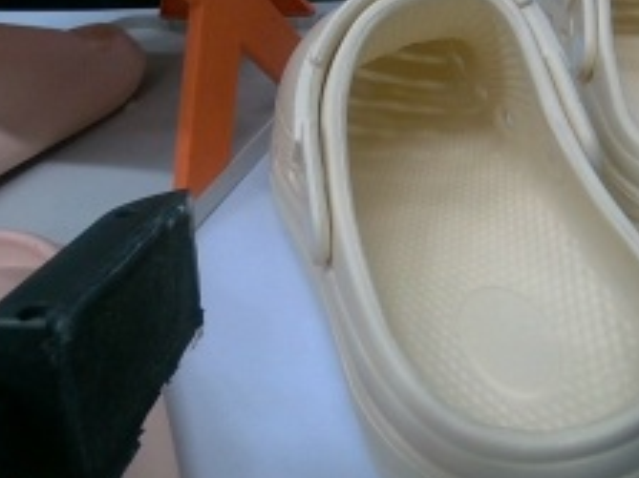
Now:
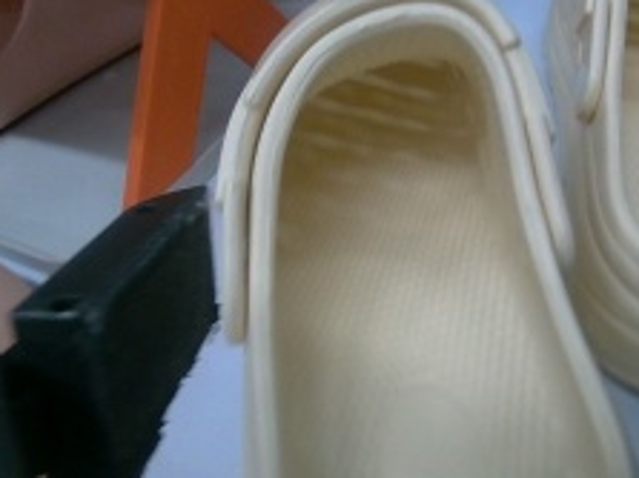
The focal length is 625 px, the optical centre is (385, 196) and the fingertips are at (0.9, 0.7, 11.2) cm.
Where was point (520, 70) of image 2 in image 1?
[536, 22]
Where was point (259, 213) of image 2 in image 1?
[333, 147]
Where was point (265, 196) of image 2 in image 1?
[337, 133]
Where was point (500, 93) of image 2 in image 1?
[522, 40]
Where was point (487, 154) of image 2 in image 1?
[505, 112]
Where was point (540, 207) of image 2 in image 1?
[568, 124]
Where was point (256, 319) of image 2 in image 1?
[345, 231]
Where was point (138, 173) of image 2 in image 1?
[186, 165]
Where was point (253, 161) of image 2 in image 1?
[321, 110]
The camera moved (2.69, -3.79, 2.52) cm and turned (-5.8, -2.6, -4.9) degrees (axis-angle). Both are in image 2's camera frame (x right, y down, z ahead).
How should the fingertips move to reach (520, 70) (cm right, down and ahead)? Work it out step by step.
Same point in image 1: (536, 22)
Lens distortion: small
Corrected for the turn = (536, 22) rotated by (5.8, 2.6, 4.9) degrees = (590, -35)
Disparity in y = -35 - 70 = -105 px
Pixels from centre = -35 - 196 = -231 px
Depth = (focal length * move down - pixels from centre * move ahead) / disparity = (625 * (-3.79) - (-231) * 2.52) / (-105) = (-2368.75 - (-582.12)) / (-105) = -1786.63 / (-105) = 17.0 cm
Right of the camera = (x - centre x) * depth / focal length = (520 - 385) * 17.0 / 625 = 3.7 cm
Down from the camera = (y - centre y) * depth / focal length = (70 - 196) * 17.0 / 625 = -3.4 cm
Offset = (right, down, depth) - fingertips = (3.7, -3.4, 17.0) - (0.9, 0.7, 11.2) = (2.8, -4.1, 5.8) cm
Between the fingers? no
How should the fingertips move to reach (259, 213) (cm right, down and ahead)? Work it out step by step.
Same point in image 1: (333, 147)
Lens distortion: small
Corrected for the turn = (333, 147) rotated by (5.8, 2.6, 4.9) degrees = (368, 80)
Disparity in y = 80 - 213 = -133 px
Pixels from centre = 80 - 196 = -116 px
Depth = (focal length * move down - pixels from centre * move ahead) / disparity = (625 * (-3.79) - (-116) * 2.52) / (-133) = (-2368.75 - (-292.32)) / (-133) = -2076.43 / (-133) = 15.6 cm
Right of the camera = (x - centre x) * depth / focal length = (259 - 385) * 15.6 / 625 = -3.1 cm
Down from the camera = (y - centre y) * depth / focal length = (213 - 196) * 15.6 / 625 = 0.4 cm
Offset = (right, down, depth) - fingertips = (-3.1, 0.4, 15.6) - (0.9, 0.7, 11.2) = (-4.0, -0.3, 4.4) cm
Between the fingers? no
